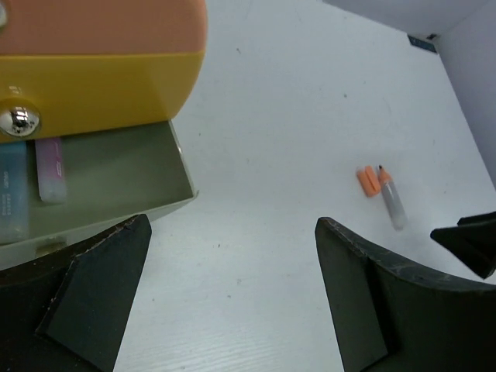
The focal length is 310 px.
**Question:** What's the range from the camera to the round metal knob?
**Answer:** 16.3 cm

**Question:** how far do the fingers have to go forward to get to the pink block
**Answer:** 9.5 cm

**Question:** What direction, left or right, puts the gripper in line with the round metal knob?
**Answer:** left

